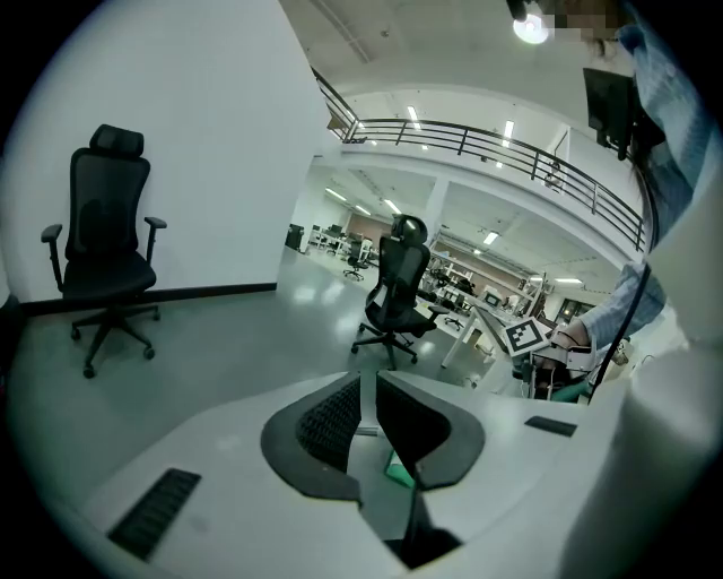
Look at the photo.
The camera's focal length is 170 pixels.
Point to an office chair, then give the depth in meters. [395, 287], 1.2 m
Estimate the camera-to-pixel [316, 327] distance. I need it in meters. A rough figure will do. About 1.6 m
